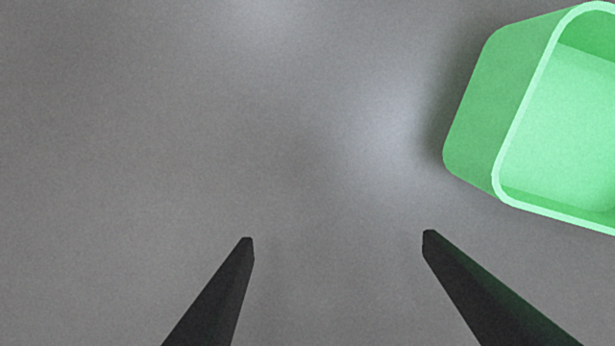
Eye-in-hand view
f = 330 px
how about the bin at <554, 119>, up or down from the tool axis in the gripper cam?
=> It's up.
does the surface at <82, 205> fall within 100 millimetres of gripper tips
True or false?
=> false
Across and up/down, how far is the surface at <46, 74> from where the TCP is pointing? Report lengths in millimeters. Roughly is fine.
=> Correction is 165 millimetres to the left and 72 millimetres up.
